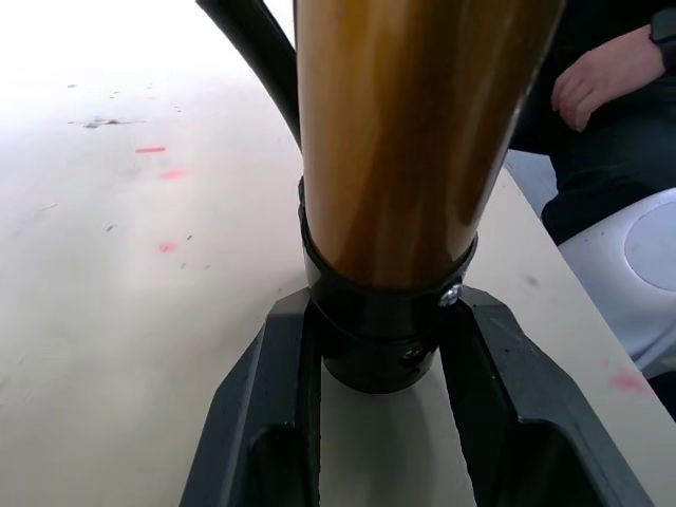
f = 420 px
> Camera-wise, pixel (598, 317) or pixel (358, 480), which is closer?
pixel (358, 480)
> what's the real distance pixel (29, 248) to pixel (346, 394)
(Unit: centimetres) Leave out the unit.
9.7
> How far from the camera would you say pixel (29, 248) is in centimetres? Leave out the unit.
11.5
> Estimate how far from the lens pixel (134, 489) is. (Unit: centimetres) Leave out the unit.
7.4
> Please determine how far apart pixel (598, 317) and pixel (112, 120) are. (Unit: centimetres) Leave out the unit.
17.9
